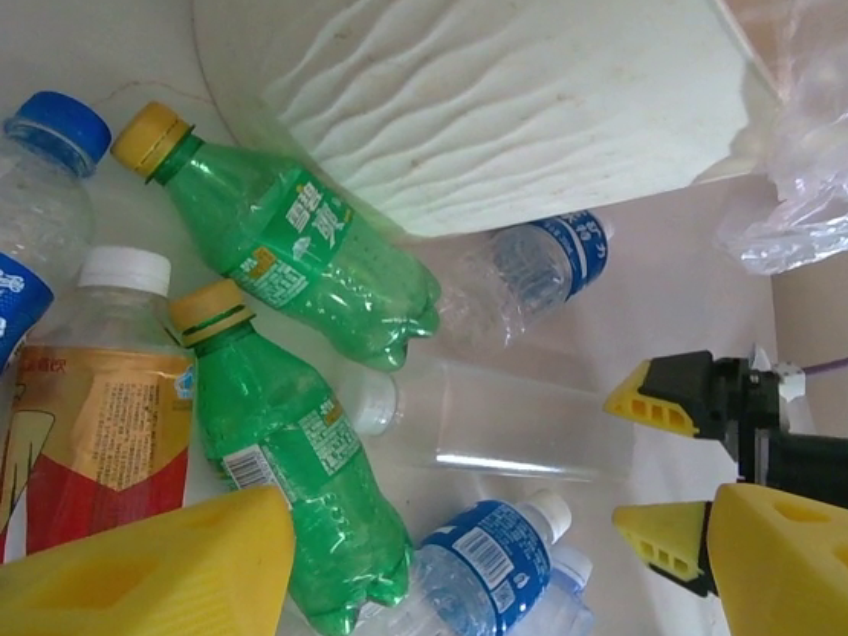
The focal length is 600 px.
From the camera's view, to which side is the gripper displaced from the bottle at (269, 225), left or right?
right
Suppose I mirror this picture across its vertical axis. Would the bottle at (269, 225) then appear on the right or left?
right
